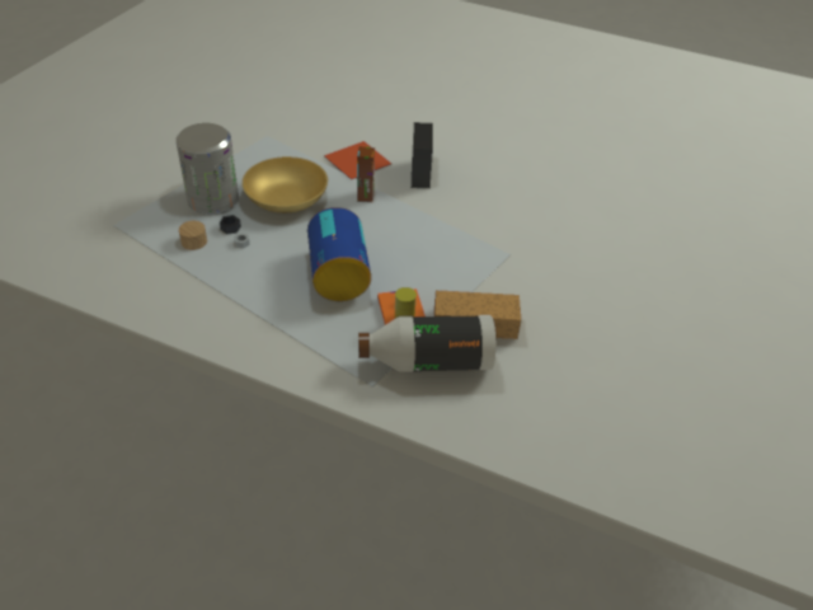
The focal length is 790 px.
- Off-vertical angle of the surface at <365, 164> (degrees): 0°
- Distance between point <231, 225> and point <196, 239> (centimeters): 6 cm
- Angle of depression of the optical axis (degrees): 44°
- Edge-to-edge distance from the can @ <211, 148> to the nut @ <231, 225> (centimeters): 2 cm
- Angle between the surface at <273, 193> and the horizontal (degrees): 2°
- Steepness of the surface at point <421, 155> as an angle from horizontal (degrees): 89°
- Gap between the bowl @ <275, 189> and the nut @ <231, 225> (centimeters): 3 cm
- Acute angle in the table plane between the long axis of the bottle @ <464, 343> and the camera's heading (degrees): 84°
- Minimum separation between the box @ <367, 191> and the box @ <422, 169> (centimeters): 6 cm
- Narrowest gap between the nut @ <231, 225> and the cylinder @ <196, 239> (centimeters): 2 cm
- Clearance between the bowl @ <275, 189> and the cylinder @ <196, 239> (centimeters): 8 cm
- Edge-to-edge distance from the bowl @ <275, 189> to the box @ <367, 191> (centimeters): 4 cm
